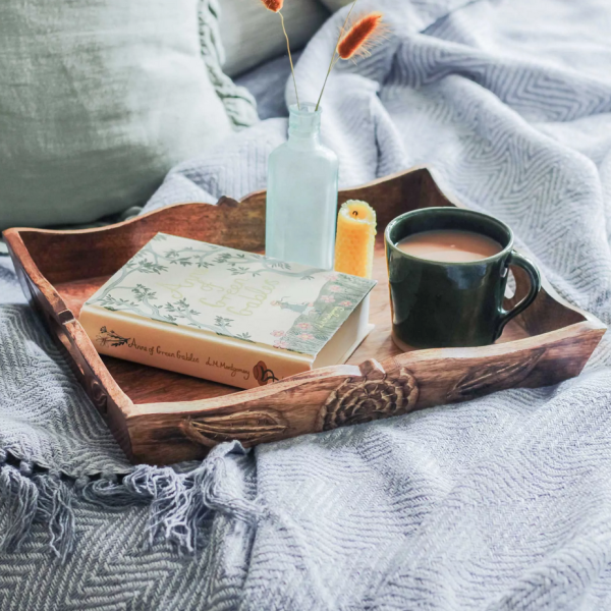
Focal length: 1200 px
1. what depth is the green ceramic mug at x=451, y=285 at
830 millimeters
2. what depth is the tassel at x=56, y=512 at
734 millimeters
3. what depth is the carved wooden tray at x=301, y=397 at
779 millimeters
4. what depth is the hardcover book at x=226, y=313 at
832 millimeters
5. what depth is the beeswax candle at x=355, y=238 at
936 millimeters
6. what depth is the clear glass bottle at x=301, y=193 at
926 millimeters
